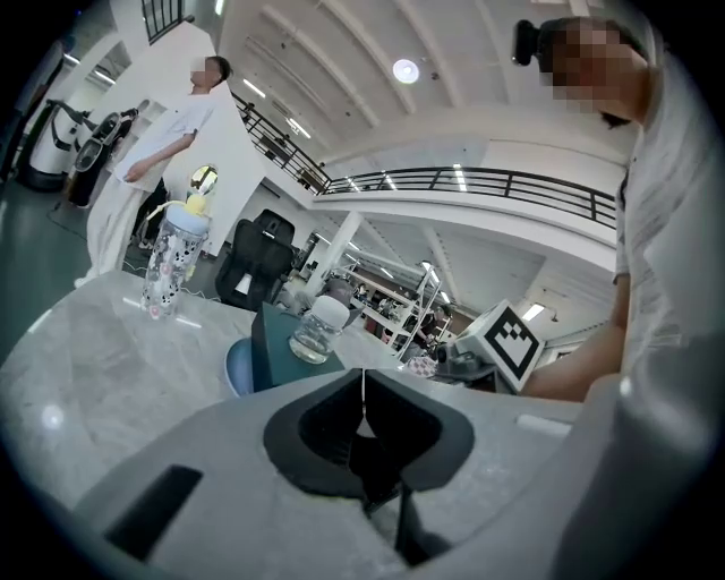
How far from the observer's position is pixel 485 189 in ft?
6.93

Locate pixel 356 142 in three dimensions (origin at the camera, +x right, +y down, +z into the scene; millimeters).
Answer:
(-227, -4924, 4881)

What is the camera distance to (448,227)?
2233 millimetres

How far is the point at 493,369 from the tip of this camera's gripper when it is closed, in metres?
0.10

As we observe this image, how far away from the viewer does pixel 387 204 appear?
2.92 meters

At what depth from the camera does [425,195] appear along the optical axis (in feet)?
7.78

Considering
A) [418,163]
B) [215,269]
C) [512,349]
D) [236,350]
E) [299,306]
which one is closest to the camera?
[512,349]

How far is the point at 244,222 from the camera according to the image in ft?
3.59

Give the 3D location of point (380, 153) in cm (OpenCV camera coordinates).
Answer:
(52.8, -405.9, 450.0)

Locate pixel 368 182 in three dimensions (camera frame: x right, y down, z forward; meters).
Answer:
(0.146, -2.562, 3.916)

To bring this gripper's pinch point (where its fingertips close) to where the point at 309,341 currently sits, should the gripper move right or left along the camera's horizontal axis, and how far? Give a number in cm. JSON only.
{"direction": "left", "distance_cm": 9.3}

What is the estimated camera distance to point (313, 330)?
0.26 m

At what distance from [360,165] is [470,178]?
433.1 cm

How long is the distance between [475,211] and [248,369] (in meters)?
2.60

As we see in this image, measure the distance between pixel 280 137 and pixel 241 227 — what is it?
4949mm

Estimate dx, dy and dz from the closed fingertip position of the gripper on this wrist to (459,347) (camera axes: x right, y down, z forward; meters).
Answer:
(0.099, 0.016, 0.060)

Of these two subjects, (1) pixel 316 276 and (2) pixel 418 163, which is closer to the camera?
(1) pixel 316 276

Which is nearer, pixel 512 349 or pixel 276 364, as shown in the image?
pixel 512 349

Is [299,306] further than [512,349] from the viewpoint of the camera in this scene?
Yes

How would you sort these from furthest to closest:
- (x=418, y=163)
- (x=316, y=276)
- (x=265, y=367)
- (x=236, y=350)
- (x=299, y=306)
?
(x=418, y=163) → (x=316, y=276) → (x=299, y=306) → (x=236, y=350) → (x=265, y=367)

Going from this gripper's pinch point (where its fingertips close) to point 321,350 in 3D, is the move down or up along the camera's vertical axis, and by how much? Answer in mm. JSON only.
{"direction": "down", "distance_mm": 55}

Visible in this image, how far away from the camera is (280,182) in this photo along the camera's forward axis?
3.88m

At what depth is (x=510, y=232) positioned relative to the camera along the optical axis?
156.8 centimetres

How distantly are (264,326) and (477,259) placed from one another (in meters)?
3.76

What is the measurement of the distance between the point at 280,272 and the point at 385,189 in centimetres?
314.0

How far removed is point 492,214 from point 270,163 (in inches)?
190.75

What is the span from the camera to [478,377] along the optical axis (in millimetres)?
120
